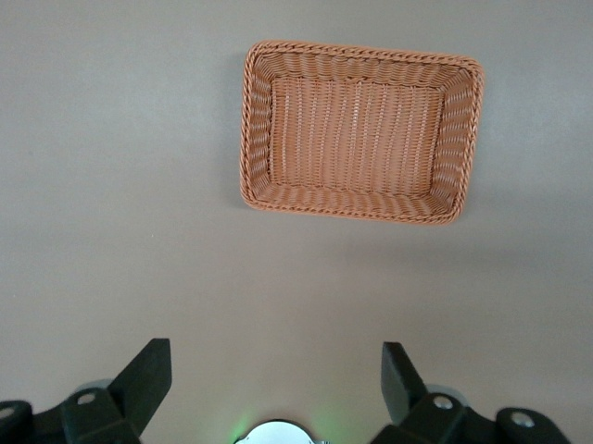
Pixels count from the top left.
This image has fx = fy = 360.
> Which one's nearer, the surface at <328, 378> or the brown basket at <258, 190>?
I'd say the brown basket at <258, 190>.
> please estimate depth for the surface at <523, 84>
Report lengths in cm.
Roughly 56.6 cm.
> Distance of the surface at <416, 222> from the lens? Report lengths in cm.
I'd say 55.7 cm.
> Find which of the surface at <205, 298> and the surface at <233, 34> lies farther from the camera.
The surface at <205, 298> lies farther out.
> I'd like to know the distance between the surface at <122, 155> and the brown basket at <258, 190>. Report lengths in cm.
Approximately 24.6 cm.
